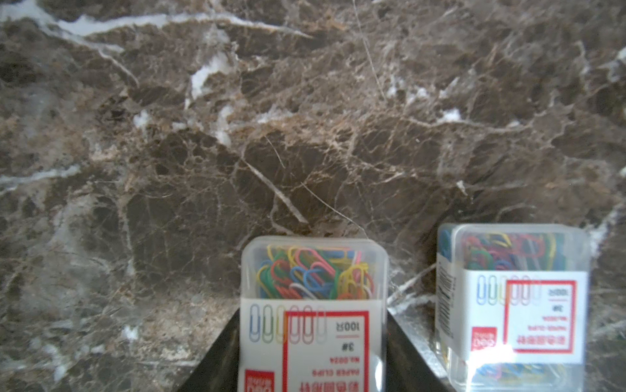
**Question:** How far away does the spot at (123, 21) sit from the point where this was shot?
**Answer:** 4 in

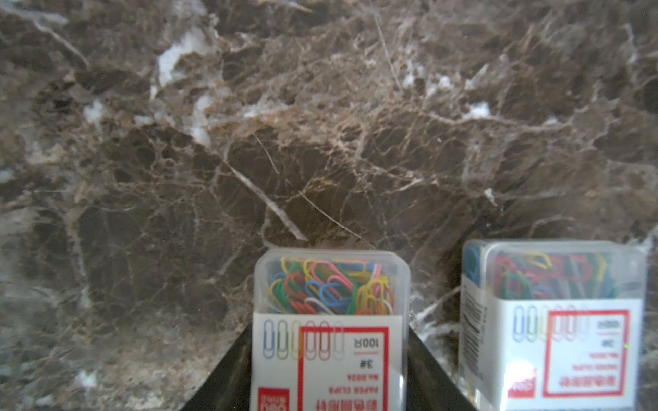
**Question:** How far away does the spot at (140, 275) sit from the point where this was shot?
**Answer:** 4 in

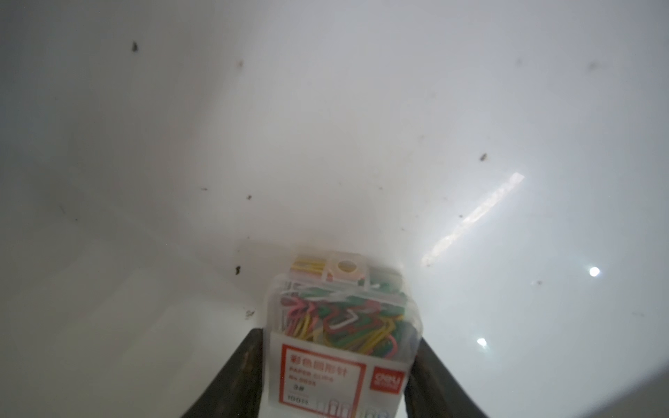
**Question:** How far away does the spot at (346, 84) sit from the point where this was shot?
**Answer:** 3 in

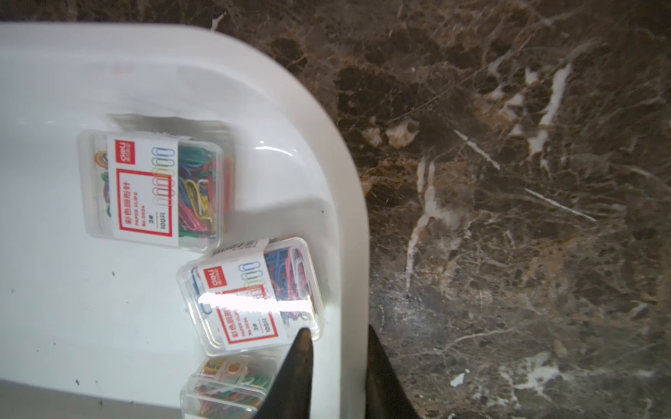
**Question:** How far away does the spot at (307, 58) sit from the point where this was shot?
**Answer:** 5 in

